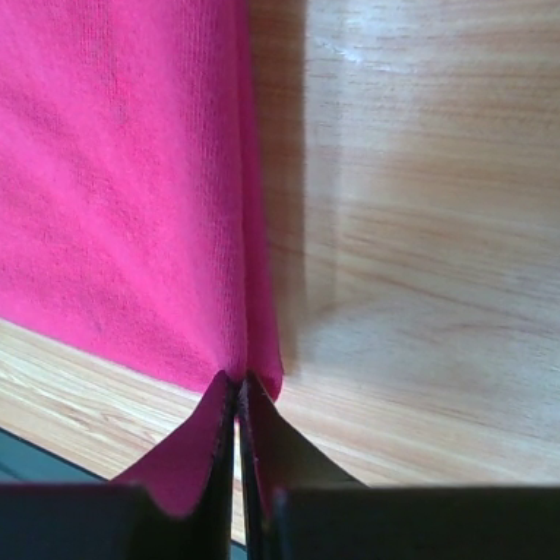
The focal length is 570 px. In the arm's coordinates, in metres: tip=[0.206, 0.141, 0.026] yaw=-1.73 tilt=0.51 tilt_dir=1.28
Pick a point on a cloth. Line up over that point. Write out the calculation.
Cloth: pixel (22, 135)
Going straight down, the gripper lands at: (265, 347)
Error right in the picture ~ -0.063 m
Error up in the picture ~ 0.053 m
Picture right, in the arm's axes = (cos(yaw), sin(yaw)) = (cos(-1.73), sin(-1.73)) = (-0.159, -0.987)
Picture up, in the arm's axes = (-sin(yaw), cos(yaw)) = (0.987, -0.159)
Move = error right * picture right + error up * picture up = -0.063 * (-0.159, -0.987) + 0.053 * (0.987, -0.159) = (0.062, 0.054) m
Target = tip + move = (0.206, 0.141) + (0.062, 0.054) = (0.268, 0.195) m
Distance to move = sqrt(0.062**2 + 0.054**2) = 0.082 m
Lined up before moving (within 0.02 m)? 0.082 >= 0.02, so no
